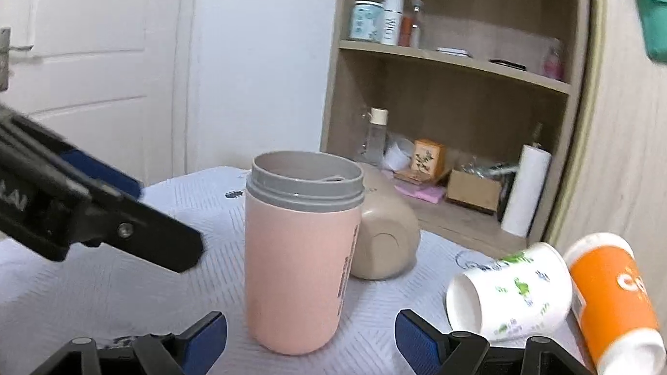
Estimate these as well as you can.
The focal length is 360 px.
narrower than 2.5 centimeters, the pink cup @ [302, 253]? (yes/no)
no
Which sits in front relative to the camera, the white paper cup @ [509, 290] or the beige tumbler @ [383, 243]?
That's the white paper cup.
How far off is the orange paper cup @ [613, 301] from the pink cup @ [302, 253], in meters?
They're about 0.246 meters apart.
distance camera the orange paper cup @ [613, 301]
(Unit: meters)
I'd say 0.203 meters.
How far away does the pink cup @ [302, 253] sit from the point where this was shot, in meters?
About 0.175 meters from the camera.
